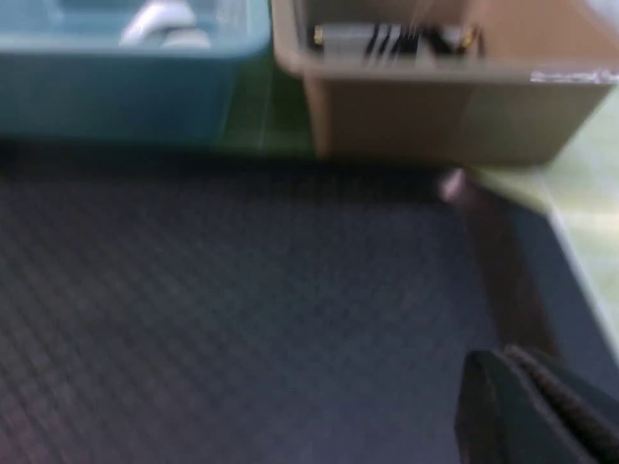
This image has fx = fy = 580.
Range to the spot at pixel (388,255)? Tell me briefly.
Answer:
The depth is 13.3 inches.
Assess if the spot at pixel (425,155) is at a larger distance from the camera than the spot at pixel (382,75). Reply YES or NO.
Answer:
YES
Report the depth value at the spot at pixel (209,368). Tell me briefly.
Answer:
Depth: 10.6 inches.
